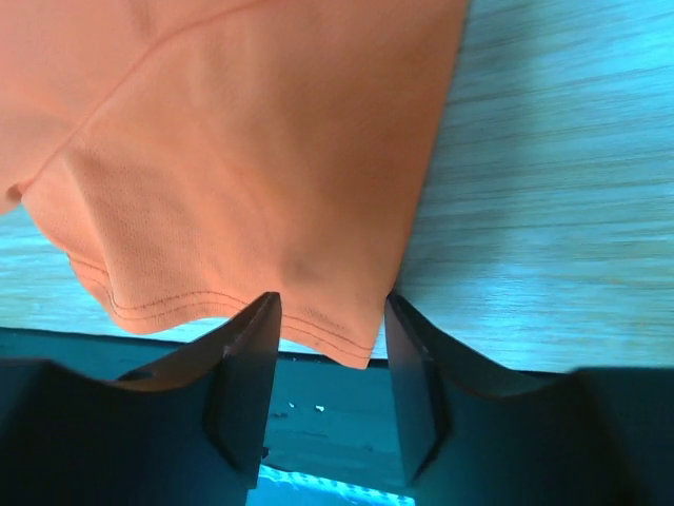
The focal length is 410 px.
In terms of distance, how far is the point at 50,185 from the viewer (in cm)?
15.5

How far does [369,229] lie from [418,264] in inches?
0.84

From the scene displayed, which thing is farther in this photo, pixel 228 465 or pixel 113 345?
pixel 113 345

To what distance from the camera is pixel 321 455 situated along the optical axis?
0.236 metres

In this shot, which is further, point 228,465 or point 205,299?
point 205,299

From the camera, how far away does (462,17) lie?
0.089m

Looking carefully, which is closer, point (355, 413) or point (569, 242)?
point (569, 242)

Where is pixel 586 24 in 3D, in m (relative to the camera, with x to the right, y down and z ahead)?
(0.051, -0.047, 0.084)

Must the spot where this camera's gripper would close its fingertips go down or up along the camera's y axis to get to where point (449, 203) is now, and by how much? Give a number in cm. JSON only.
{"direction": "up", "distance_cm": 3.2}

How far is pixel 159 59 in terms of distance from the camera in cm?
11.3

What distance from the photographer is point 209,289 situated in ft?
0.551

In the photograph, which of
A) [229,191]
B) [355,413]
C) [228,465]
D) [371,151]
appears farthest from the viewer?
[355,413]

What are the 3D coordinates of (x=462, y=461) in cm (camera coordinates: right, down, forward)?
(1.9, 3.2, 6.3)

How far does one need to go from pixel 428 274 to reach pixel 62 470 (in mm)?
114

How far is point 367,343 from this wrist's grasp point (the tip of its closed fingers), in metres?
0.025

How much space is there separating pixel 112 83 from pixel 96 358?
0.210m

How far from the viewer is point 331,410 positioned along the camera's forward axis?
205mm

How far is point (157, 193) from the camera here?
0.145 m

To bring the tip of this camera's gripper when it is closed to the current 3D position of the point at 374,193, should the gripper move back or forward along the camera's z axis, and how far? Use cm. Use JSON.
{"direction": "back", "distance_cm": 2.9}

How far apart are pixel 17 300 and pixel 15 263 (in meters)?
0.047

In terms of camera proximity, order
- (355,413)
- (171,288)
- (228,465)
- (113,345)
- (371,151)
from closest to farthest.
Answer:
(228,465) < (371,151) < (171,288) < (355,413) < (113,345)

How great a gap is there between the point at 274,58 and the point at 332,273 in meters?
0.071

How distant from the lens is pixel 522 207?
11.2 cm

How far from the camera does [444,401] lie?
0.221 ft

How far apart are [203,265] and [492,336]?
11.0 cm

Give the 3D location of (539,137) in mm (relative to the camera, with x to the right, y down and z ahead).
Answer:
(49, -28, 100)

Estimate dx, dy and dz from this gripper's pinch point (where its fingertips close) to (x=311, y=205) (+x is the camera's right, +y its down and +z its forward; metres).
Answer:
(-0.006, -0.033, -0.021)
